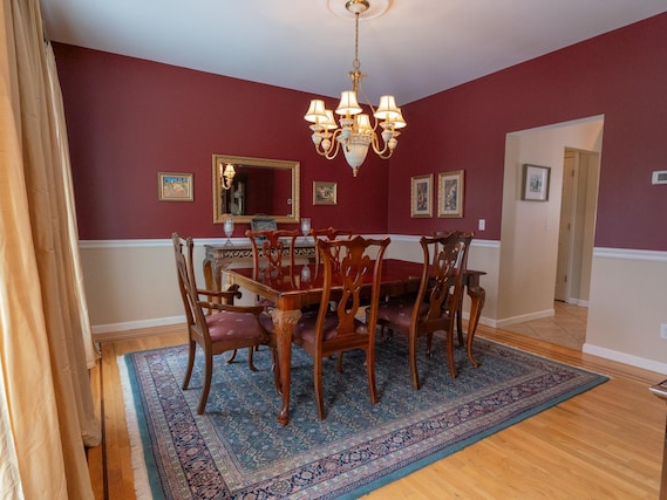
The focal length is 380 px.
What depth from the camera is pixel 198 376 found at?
2.69 meters

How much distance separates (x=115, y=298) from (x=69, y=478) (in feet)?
9.02

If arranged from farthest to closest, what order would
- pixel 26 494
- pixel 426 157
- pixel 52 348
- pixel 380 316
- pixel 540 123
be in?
pixel 426 157 → pixel 540 123 → pixel 380 316 → pixel 52 348 → pixel 26 494

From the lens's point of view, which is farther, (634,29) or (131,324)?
(131,324)

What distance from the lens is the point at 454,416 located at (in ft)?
7.25

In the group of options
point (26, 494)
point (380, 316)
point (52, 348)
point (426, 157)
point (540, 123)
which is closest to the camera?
point (26, 494)

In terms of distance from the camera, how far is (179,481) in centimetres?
164

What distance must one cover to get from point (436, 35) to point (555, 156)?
2.31 meters

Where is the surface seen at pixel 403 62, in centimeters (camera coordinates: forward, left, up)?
(371, -69, 185)

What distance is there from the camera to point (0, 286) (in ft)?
3.27

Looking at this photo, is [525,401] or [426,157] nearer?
[525,401]

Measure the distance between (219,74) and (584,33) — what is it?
3.44 meters

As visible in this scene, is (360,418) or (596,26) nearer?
(360,418)

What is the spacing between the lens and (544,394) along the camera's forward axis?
2492 millimetres

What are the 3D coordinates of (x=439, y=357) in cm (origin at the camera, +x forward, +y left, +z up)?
(313, -88, -90)

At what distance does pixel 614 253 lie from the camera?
315 cm

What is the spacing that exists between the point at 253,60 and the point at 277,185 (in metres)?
1.37

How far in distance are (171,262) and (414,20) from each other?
320 cm

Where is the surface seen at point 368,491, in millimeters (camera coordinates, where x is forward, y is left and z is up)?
(1603, -150, -1031)

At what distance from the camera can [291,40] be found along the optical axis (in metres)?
3.28

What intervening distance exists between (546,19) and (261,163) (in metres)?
2.99

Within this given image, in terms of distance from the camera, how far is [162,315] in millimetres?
3975

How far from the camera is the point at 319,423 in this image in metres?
2.12
